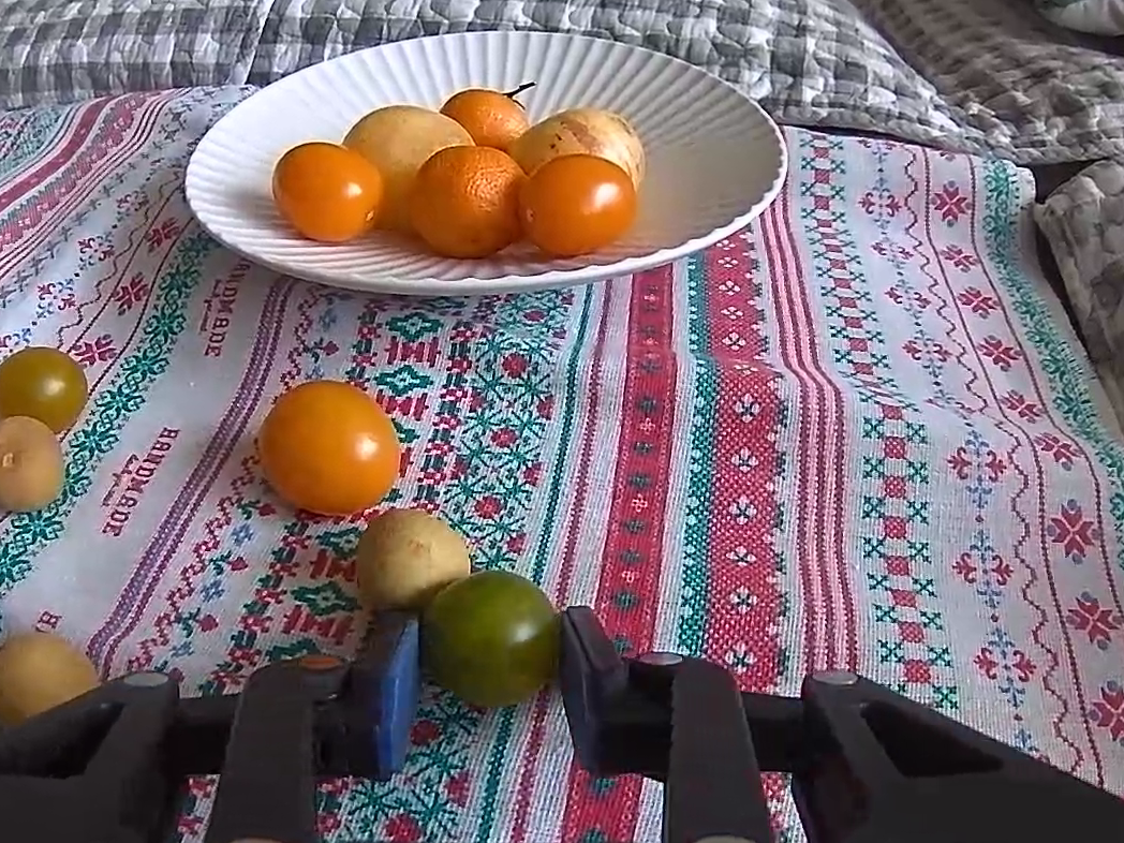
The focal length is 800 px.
Input: The striped patterned cloth at 871,464 stays where it is. Does the orange tomato at 329,448 need to be moved left or right to reach it?
Output: right
Input: Moving the tan round fruit at 412,558 toward the white ribbed plate at 689,111: is that a move to the left or to the right in this view?
Output: right
Input: The orange tomato at 329,448 stays put; to reach it, must the white ribbed plate at 689,111 move farther from the camera or closer to it?
Output: closer
Input: Toward which side of the frame must the tan round fruit at 412,558 be moved to get to the yellow-green tomato at 40,389? Say left or right.
Output: left
